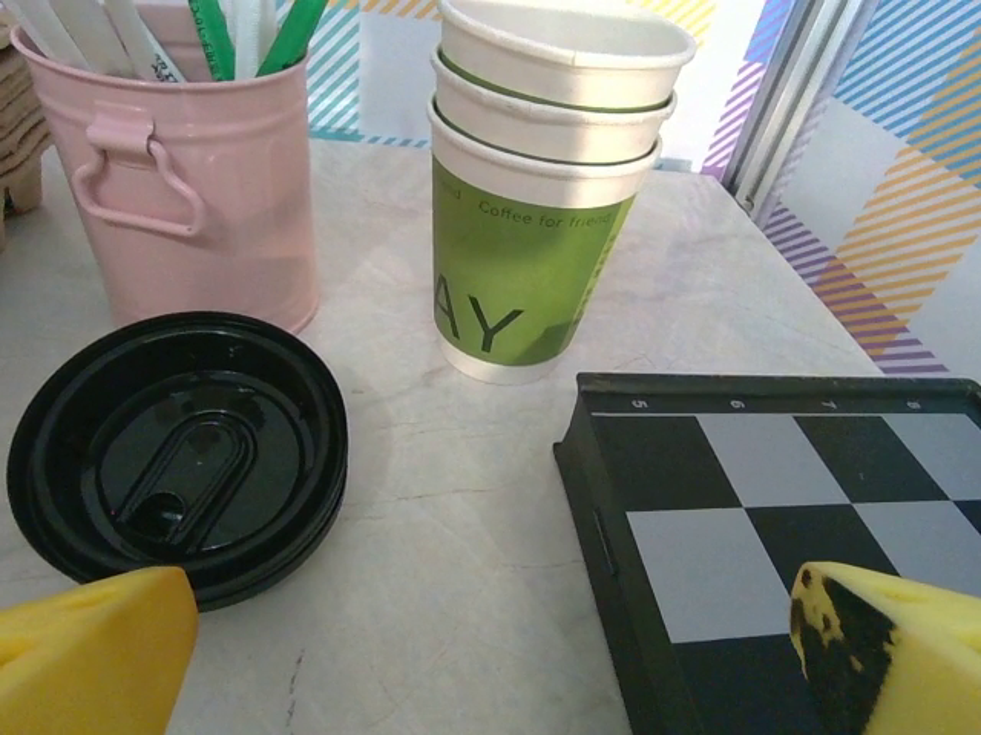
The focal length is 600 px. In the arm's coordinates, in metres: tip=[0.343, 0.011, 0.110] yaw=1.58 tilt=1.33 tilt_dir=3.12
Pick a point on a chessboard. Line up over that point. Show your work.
Chessboard: pixel (736, 536)
Where the gripper would land: below the picture
Gap right in the picture ≈ 0.083 m
Gap up in the picture ≈ 0.058 m
Picture right, in the arm's axes = (cos(yaw), sin(yaw)) = (cos(1.58), sin(1.58)) = (-0.009, 1.000)
Picture up, in the arm's axes = (-sin(yaw), cos(yaw)) = (-1.000, -0.009)
Move = gap right × picture right + gap up × picture up = 0.083 × (-0.009, 1.000) + 0.058 × (-1.000, -0.009) = (-0.059, 0.082) m
Target = tip + move = (0.343, 0.011) + (-0.059, 0.082) = (0.284, 0.093) m
Length of the move = √((-0.059)² + 0.082²) = 0.101 m
Lined up before moving (within 0.02 m)? 0.101 ≥ 0.02, so no
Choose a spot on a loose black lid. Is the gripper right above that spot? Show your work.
Loose black lid: pixel (177, 452)
Where the gripper would land: below the picture
Gap right in the picture ≈ -0.090 m
Gap up in the picture ≈ 0.079 m
Picture right, in the arm's axes = (cos(yaw), sin(yaw)) = (cos(1.58), sin(1.58)) = (-0.009, 1.000)
Picture up, in the arm's axes = (-sin(yaw), cos(yaw)) = (-1.000, -0.009)
Move = gap right × picture right + gap up × picture up = -0.090 × (-0.009, 1.000) + 0.079 × (-1.000, -0.009) = (-0.078, -0.091) m
Target = tip + move = (0.343, 0.011) + (-0.078, -0.091) = (0.265, -0.080) m
Length of the move = √((-0.078)² + (-0.091)²) = 0.120 m
Lined up (within 0.02 m)? 0.120 ≥ 0.02, so no
